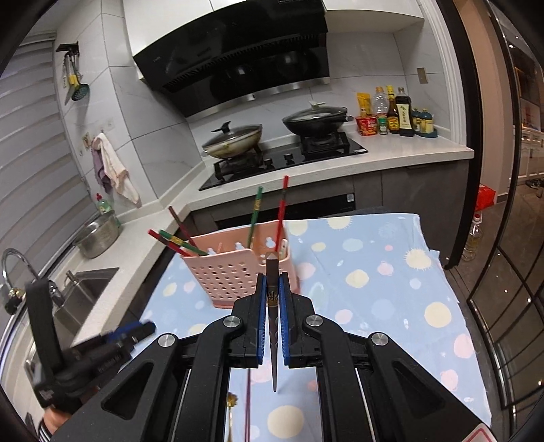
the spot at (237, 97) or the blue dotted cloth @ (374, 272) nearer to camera the blue dotted cloth @ (374, 272)
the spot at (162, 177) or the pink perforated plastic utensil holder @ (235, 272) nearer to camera the pink perforated plastic utensil holder @ (235, 272)
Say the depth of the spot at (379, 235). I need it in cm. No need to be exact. 46cm
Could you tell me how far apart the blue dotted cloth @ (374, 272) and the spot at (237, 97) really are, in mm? 1135mm
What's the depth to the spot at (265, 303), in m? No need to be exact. 0.09m
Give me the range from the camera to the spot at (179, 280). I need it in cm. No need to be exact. 51cm
